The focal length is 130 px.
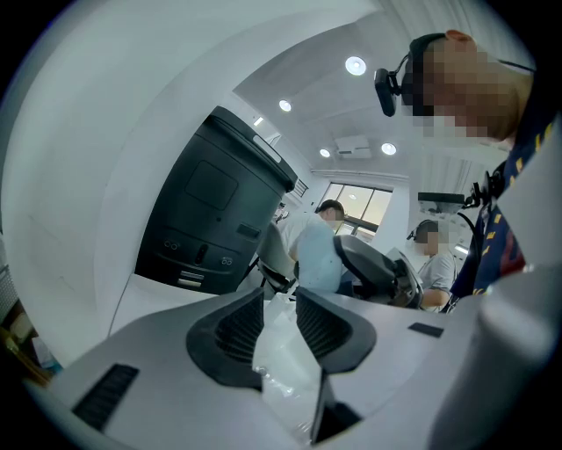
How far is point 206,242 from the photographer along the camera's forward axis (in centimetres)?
46.7

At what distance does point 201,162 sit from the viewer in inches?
14.70

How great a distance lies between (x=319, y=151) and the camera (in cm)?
576.9

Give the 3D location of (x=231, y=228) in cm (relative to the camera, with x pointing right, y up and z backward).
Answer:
(-20.2, -1.4, -51.4)

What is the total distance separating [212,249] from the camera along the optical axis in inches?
19.35

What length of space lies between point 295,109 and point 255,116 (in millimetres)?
1767

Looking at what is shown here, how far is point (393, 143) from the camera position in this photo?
326.1 cm

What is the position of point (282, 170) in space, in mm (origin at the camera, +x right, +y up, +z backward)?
(2, 210, -498)

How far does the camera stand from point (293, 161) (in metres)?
6.341

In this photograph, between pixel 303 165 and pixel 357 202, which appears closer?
pixel 357 202

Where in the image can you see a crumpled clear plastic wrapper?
[283, 351]

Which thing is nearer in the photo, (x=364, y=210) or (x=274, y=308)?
(x=274, y=308)

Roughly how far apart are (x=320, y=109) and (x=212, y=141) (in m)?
5.226

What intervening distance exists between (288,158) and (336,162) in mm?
2348

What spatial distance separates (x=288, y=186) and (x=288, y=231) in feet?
1.053

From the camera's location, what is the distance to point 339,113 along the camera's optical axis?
348.6 centimetres

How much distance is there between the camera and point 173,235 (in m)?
0.389

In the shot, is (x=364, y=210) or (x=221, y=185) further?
(x=364, y=210)
